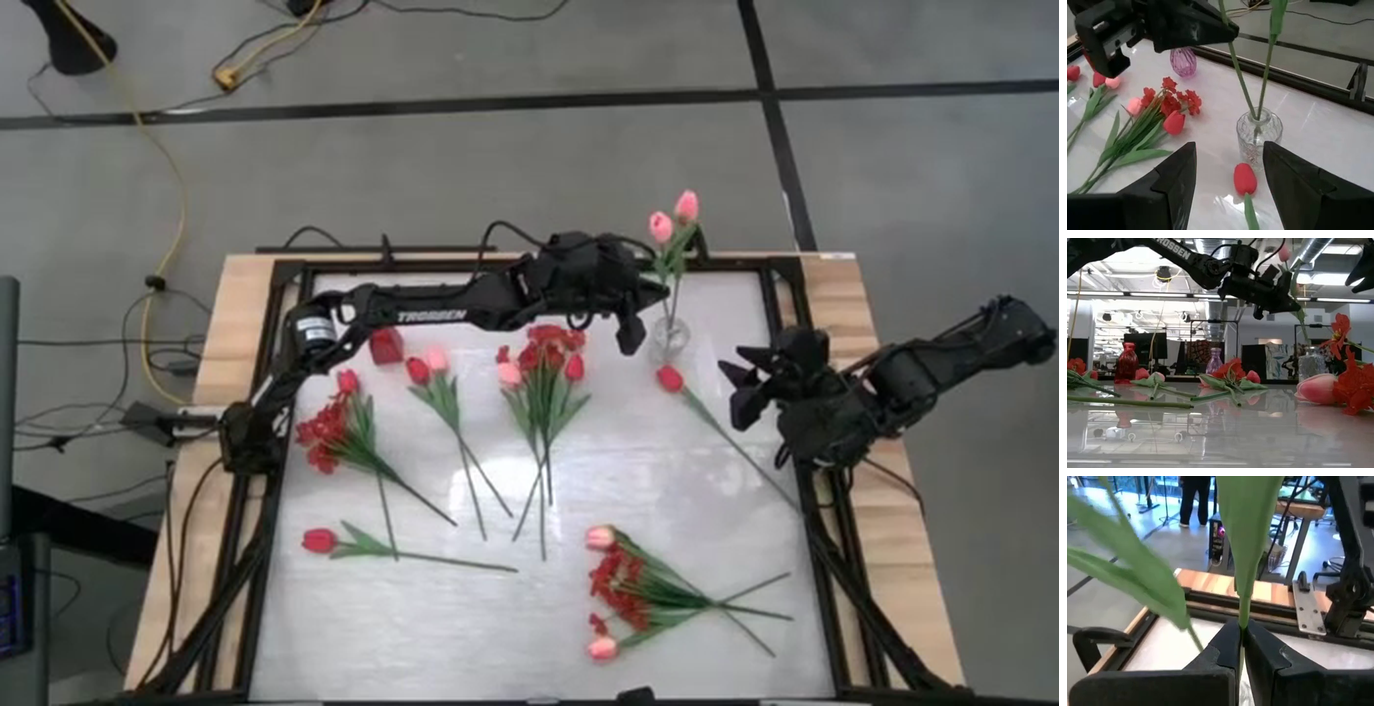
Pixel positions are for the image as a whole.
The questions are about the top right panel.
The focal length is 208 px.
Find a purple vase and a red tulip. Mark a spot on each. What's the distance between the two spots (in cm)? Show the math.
Purple vase: pixel (1182, 62), depth ≈ 47.3 cm
Red tulip: pixel (1244, 179), depth ≈ 29.6 cm
Offset across the image ≈ 24.2 cm
Depth offset = 47.3 − 29.6 = 17.7 cm
Total distance = √(offset across the image² + depth offset²) = √(24.2² + 17.7²) = 30.0 cm
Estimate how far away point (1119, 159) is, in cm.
37.7
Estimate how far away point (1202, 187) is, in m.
0.33
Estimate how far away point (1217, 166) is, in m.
0.35
